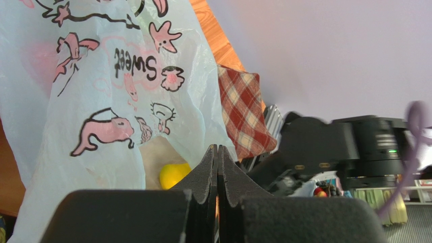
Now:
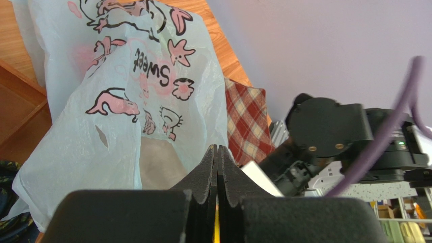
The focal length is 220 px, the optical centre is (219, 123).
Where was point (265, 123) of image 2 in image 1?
[259, 110]
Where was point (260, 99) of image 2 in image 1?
[254, 85]
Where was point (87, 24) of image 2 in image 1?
[43, 15]
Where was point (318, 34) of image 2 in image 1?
[316, 12]
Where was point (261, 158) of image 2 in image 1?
[256, 150]
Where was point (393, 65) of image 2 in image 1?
[394, 45]
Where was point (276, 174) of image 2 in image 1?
moved
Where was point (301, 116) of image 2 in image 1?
moved
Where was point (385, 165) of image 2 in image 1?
moved
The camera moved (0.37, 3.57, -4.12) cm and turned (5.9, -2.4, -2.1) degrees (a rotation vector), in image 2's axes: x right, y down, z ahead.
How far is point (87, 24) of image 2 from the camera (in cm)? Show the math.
In image 1: (43, 15)
Lens distortion: small
With the camera's turn undone = (43, 15) rotated by (-5.9, 2.4, 2.1) degrees = (68, 39)
Disparity in x = 68 - 87 = -19 px
Pixels from centre = 68 - 219 = -151 px
Depth = (focal length · move right - pixels from centre · move ahead) / disparity = (220 · 0.37 - (-151) · (-4.12)) / (-19) = (81.4 - 622.12) / (-19) = -540.72 / (-19) = 28.5 cm
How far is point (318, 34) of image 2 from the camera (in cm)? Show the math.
In image 1: (316, 12)
Lens distortion: small
With the camera's turn undone = (316, 12) rotated by (-5.9, 2.4, 2.1) degrees = (326, 41)
Disparity in x = 326 - 318 = 8 px, too small to triangulate
Depth ≈ 65.6 cm
